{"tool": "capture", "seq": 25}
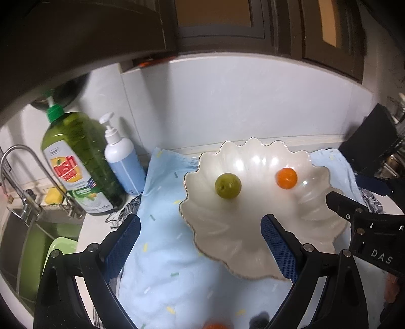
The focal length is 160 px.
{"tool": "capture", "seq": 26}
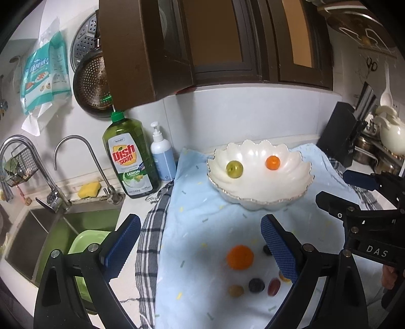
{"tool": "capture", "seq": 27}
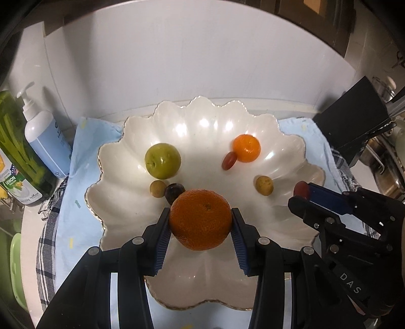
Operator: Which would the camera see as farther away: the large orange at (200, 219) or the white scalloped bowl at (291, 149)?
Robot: The white scalloped bowl.
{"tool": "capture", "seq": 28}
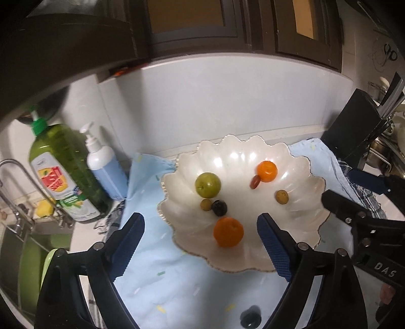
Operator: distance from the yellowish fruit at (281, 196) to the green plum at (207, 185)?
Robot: 14 centimetres.
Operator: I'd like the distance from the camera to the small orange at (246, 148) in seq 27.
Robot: 22 centimetres.
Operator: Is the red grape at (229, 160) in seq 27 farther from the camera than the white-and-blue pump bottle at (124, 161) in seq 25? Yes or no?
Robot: No.
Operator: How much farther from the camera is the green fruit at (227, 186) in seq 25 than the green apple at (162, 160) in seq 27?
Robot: 8 centimetres.
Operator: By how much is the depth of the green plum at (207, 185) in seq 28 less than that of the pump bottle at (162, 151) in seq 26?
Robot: 14 centimetres.
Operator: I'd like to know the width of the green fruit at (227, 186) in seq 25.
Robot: 5 centimetres.
